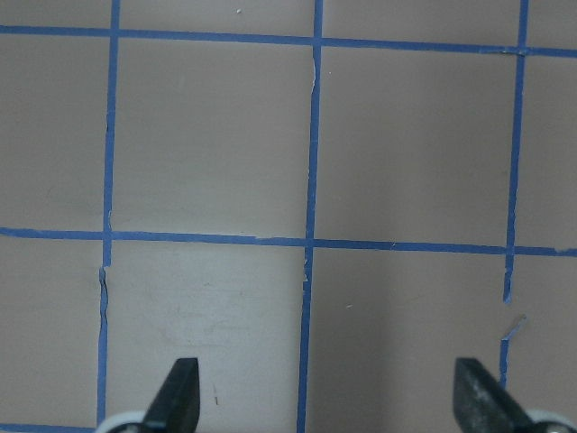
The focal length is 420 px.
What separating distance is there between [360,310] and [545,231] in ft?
0.798

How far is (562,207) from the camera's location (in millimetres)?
502

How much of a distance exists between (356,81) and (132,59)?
0.873ft

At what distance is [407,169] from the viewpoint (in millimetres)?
500

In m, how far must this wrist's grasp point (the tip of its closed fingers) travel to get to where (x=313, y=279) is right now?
0.342

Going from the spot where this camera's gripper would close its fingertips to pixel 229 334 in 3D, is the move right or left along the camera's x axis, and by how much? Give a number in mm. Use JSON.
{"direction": "left", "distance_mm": 86}

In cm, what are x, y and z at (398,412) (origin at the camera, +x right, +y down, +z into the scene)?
(13.1, 23.6, 50.6)

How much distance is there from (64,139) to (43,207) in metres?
0.084

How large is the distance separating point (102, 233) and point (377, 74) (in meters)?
0.378

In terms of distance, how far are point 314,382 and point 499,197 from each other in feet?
1.034

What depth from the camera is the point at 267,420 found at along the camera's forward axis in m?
0.505

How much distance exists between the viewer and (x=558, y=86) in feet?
1.638

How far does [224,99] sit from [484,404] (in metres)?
0.444

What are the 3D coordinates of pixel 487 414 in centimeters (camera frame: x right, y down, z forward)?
(5.6, 5.6, 12.0)

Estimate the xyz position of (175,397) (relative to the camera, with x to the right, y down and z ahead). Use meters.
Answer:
(-0.033, 0.051, 0.119)

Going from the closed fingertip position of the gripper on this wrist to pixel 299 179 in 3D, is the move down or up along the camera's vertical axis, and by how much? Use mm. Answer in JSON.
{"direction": "up", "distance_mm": 103}

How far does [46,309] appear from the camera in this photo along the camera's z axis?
0.499m

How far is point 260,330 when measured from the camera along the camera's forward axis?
1.649 ft

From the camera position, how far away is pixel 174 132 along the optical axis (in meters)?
0.497

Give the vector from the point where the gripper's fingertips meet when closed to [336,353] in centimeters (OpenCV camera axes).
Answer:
(4.3, 10.5, 34.4)

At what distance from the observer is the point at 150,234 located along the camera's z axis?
49.9 cm

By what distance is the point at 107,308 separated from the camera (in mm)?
500
